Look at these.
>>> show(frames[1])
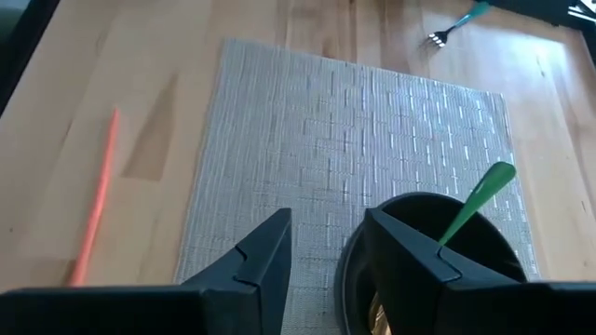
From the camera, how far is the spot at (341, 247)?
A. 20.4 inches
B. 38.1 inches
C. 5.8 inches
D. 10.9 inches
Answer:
D
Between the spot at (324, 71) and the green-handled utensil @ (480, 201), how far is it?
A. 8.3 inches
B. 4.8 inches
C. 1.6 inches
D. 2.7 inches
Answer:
A
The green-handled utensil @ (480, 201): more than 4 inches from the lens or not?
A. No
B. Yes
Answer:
B
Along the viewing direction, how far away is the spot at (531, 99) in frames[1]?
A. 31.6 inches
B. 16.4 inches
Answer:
B
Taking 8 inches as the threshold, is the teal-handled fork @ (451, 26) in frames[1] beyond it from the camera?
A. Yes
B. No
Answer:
A
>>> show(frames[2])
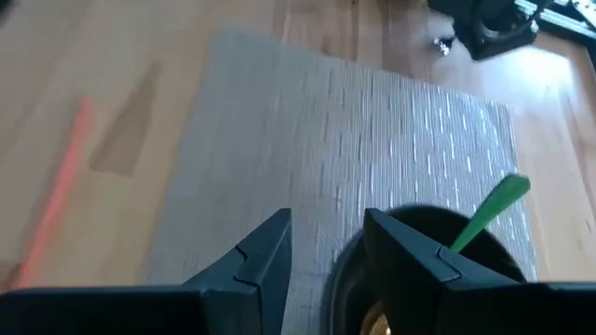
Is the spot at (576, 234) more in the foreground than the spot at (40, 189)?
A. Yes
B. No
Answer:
B
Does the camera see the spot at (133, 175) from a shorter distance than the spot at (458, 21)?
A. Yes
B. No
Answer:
A
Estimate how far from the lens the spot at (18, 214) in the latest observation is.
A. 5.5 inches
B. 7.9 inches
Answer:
B
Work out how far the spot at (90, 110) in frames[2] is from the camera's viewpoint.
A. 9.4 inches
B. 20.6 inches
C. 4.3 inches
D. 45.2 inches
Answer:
A
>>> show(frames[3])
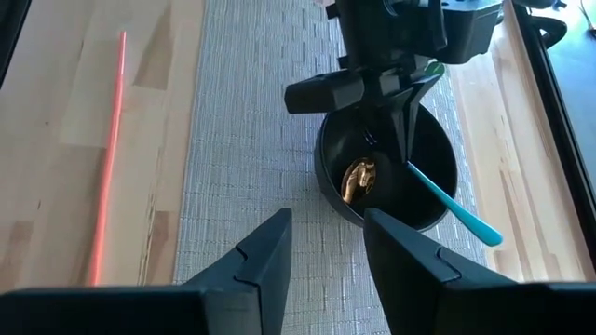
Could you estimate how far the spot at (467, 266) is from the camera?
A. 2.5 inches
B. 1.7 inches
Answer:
A
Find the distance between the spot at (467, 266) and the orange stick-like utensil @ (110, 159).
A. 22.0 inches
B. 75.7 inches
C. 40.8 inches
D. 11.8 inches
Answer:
D
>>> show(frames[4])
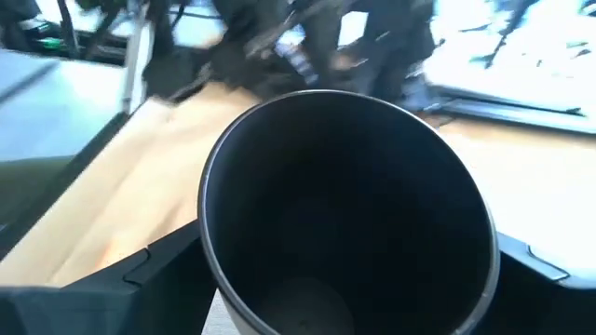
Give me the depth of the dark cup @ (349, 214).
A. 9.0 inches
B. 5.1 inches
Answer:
B
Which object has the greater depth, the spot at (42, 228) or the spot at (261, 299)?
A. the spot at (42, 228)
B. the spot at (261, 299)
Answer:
A
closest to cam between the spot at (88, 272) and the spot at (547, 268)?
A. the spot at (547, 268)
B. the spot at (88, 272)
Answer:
A
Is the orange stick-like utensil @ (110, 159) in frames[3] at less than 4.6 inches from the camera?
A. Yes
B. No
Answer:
B
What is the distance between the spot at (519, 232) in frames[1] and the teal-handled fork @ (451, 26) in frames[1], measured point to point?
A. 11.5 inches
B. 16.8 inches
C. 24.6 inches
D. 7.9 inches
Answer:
A
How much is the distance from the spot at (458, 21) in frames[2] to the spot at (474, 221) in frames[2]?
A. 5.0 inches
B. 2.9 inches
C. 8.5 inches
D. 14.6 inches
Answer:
C
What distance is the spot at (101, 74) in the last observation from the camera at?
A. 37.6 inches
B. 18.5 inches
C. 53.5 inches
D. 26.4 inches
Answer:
B
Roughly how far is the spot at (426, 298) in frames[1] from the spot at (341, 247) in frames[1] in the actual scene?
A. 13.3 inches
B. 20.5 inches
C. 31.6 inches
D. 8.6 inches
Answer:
D
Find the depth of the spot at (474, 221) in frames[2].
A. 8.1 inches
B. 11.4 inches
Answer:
A
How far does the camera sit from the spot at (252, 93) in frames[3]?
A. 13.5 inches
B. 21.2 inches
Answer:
A
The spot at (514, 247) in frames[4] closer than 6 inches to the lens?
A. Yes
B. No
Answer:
A
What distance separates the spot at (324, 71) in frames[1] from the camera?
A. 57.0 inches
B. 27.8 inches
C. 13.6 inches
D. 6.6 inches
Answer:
C
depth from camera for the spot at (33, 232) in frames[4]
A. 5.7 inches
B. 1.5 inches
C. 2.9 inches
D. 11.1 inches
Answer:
D
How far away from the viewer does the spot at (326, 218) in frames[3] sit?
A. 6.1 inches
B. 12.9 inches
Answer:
B
